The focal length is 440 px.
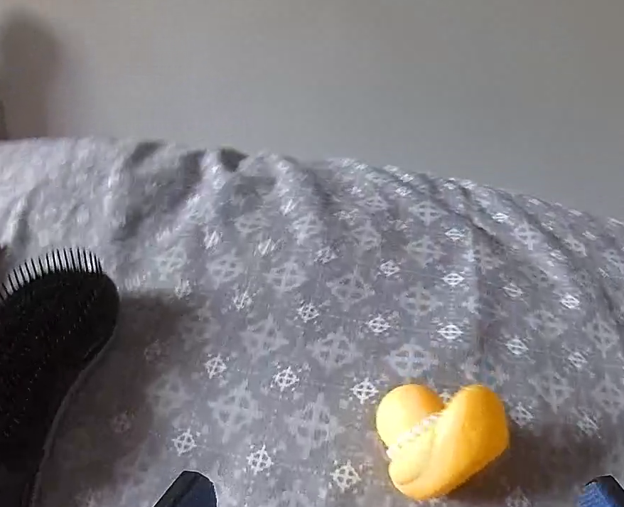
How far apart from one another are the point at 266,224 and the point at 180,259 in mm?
51

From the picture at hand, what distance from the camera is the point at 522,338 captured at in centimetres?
18.1

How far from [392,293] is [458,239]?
0.192ft

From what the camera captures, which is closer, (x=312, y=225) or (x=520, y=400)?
(x=520, y=400)

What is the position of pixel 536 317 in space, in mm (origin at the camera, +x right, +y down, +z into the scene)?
(108, 29, 191)

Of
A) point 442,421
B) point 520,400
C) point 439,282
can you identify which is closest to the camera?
point 442,421

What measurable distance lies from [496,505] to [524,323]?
0.304 ft

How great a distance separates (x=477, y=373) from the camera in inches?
6.60

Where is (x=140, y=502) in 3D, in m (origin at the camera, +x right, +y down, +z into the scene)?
(-0.067, 0.085, 0.132)

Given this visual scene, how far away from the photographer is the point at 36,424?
0.141 meters

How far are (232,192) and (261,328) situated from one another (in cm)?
11.0

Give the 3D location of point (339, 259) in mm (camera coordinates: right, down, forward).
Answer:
(14, 3, 221)

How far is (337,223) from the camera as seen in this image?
0.796ft

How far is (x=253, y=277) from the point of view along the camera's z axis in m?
0.214

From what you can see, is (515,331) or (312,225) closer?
(515,331)

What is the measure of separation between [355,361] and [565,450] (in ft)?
0.311

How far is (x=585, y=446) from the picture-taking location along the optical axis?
0.455 feet

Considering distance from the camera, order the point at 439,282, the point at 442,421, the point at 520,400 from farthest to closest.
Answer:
the point at 439,282, the point at 520,400, the point at 442,421

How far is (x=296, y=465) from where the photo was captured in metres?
0.143

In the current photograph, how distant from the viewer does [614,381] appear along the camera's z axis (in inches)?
6.34

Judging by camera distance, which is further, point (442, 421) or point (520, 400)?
point (520, 400)

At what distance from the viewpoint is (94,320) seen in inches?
6.96

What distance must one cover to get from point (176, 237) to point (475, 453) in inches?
7.62
